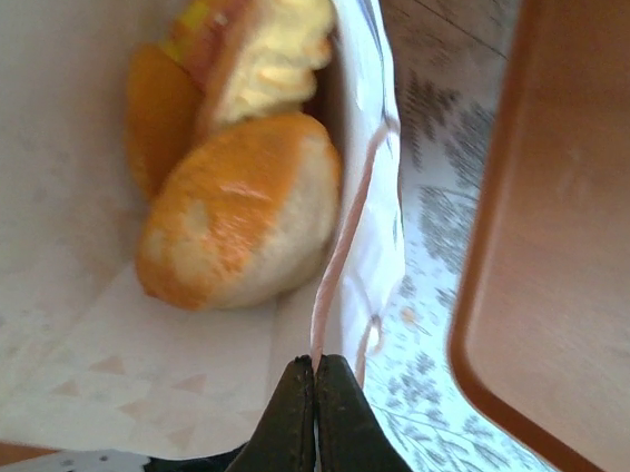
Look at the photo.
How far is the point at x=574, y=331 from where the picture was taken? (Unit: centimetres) about 21.2 cm
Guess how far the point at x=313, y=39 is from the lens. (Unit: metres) about 0.196 m
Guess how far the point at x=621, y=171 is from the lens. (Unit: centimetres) about 18.6 cm
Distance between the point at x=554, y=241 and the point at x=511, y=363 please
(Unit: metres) about 0.075 m
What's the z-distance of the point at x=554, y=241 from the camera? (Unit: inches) about 8.4 in
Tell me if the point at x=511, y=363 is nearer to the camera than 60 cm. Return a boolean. true
